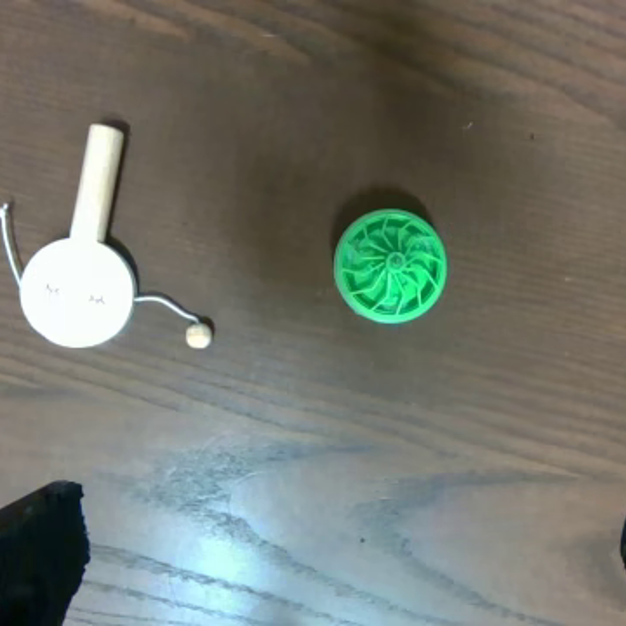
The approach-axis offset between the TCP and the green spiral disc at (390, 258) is 167 mm.
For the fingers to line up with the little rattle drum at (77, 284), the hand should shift 123 mm left.
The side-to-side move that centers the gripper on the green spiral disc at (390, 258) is 20 mm right.
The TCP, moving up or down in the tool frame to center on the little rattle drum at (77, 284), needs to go 29 mm down.
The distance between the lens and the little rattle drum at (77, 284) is 258 mm.
